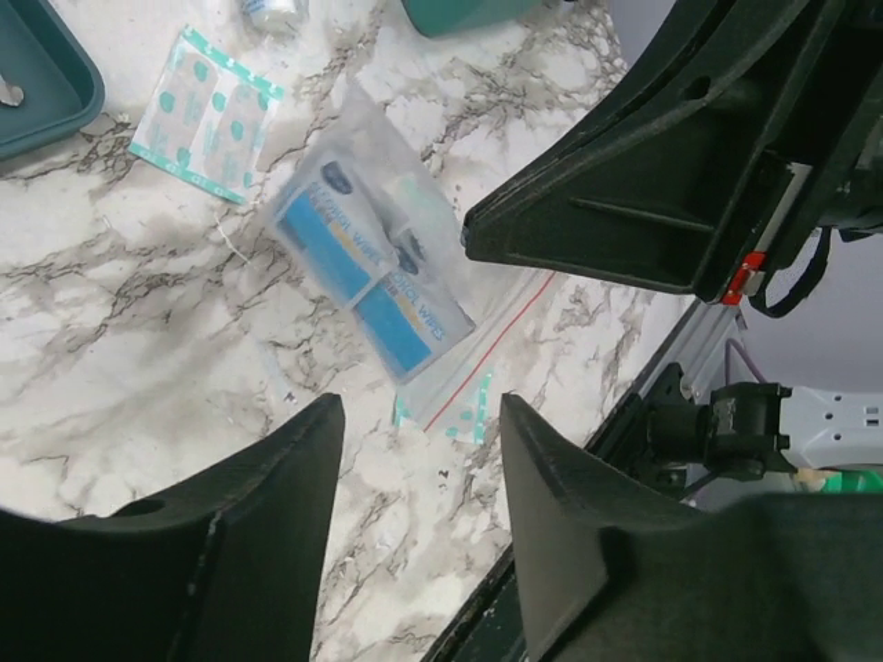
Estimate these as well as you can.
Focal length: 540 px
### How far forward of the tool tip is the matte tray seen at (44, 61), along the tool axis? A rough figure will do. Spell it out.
One hundred ninety-six millimetres.

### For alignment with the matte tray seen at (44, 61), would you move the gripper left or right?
Left.

